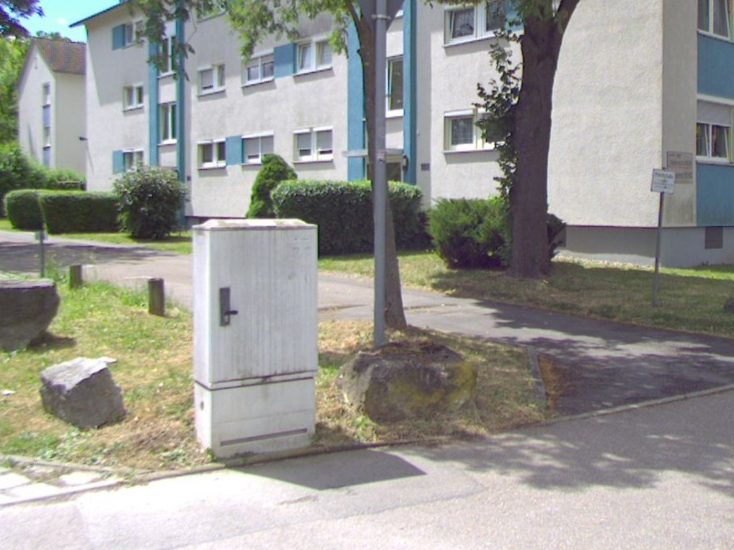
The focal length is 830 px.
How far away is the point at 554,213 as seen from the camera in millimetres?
15614

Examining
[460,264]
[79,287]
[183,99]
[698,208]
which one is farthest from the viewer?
[183,99]

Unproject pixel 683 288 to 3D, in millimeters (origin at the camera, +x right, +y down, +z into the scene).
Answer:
(4821, 218, 12236)

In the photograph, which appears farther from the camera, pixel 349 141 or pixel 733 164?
pixel 349 141

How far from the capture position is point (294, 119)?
1036 inches

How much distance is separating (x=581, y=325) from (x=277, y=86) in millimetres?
19267

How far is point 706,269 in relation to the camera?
1493cm

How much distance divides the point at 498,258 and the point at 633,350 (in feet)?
25.1

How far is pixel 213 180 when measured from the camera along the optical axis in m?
30.9

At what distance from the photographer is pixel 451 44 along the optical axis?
67.2ft

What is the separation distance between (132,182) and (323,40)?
6.86 metres

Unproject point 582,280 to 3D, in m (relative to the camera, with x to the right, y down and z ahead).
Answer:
(3.33, 0.10, 12.54)

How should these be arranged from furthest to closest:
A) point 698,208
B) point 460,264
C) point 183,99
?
1. point 183,99
2. point 698,208
3. point 460,264

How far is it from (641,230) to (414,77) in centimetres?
789

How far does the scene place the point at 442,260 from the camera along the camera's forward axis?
1633 centimetres

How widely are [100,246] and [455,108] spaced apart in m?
9.80

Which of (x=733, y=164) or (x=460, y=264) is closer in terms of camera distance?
(x=460, y=264)

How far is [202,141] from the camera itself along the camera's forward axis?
104 feet

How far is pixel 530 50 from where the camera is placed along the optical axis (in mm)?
12491

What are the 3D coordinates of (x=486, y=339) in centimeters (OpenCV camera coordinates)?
(117, 61, 809)

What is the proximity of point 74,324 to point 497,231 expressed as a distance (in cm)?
825

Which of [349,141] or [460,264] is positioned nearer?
[460,264]

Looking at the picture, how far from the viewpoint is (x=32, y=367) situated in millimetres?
6609
